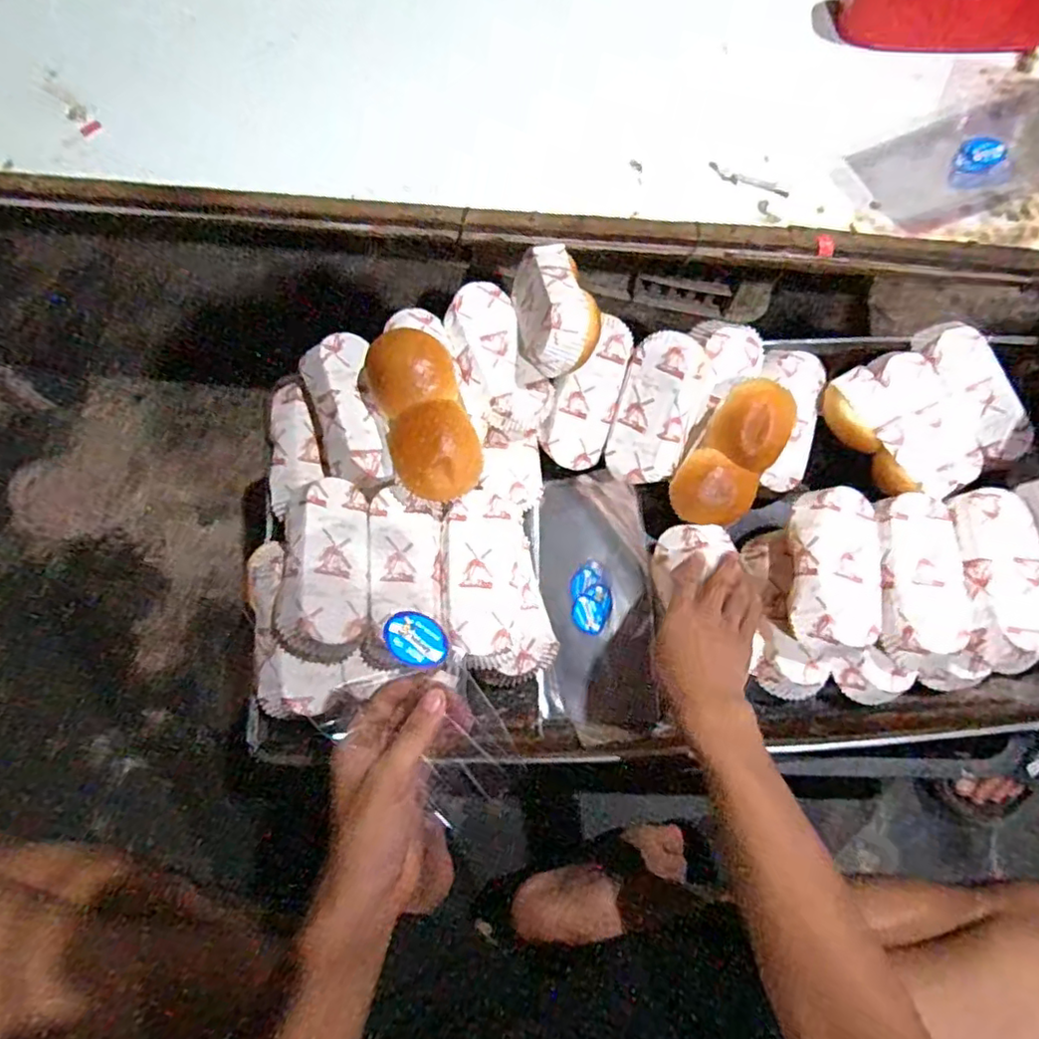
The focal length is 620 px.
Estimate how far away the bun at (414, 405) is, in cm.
52.0
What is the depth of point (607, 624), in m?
0.580
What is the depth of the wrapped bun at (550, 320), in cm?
56.2
